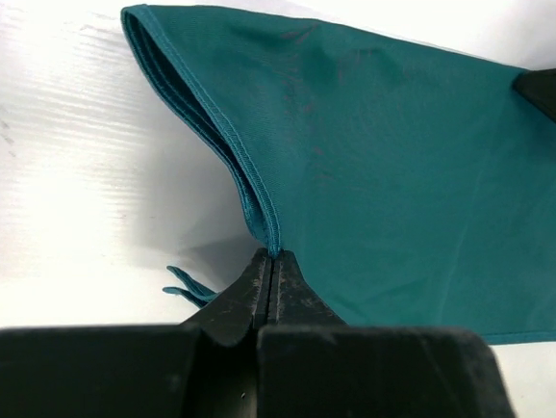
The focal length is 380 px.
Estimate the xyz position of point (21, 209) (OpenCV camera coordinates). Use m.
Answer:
(-0.140, 0.000, 0.208)

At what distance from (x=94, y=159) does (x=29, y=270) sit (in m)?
0.078

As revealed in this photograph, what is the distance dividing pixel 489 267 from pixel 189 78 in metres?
0.272

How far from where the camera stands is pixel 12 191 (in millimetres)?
204

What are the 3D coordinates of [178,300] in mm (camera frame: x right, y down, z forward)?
(-66, 61, 252)

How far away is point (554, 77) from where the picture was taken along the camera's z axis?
231 millimetres

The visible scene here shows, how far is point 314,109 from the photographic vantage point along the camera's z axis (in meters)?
0.218

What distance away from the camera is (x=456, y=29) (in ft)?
0.749

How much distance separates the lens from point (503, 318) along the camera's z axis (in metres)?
0.323

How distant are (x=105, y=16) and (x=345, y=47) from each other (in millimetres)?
124

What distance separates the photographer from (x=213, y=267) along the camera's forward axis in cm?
25.0

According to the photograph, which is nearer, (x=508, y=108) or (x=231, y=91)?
(x=231, y=91)

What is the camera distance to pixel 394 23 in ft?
0.717

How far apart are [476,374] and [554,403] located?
535 mm

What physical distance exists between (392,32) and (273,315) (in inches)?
7.86

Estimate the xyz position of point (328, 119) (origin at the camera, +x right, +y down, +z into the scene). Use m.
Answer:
(0.030, -0.053, 0.223)

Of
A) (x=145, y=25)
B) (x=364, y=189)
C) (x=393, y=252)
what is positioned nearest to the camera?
(x=145, y=25)

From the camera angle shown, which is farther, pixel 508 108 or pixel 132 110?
pixel 508 108

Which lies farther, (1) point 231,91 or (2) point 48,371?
(1) point 231,91

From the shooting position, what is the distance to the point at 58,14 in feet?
0.593

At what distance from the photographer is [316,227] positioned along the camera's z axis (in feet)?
0.791

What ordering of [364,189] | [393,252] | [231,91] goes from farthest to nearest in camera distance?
[393,252]
[364,189]
[231,91]

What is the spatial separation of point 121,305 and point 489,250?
0.277 m
